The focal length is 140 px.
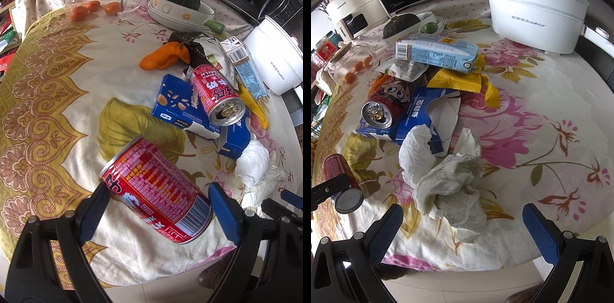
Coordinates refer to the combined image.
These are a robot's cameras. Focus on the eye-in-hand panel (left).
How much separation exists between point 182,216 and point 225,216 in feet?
0.110

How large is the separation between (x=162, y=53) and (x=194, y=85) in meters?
0.070

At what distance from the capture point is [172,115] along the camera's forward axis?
6.10 inches

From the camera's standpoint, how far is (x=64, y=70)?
5.93 inches

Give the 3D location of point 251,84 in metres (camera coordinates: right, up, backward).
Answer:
(0.170, 0.113, -0.180)

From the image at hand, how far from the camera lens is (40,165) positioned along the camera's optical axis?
4.73 inches

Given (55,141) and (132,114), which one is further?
(132,114)

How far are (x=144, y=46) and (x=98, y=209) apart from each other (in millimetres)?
246

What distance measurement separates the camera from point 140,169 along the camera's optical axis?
101 mm

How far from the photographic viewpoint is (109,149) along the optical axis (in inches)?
5.76

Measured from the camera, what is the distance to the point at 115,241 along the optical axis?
12.3 cm

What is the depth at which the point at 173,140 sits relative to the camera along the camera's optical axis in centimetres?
16.8

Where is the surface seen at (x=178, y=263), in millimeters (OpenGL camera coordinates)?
(30, -134, -131)

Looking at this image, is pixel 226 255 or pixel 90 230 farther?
pixel 226 255

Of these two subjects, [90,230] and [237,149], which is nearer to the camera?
[90,230]

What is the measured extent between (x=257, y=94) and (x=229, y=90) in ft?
0.437

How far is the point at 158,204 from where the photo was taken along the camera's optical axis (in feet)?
0.325
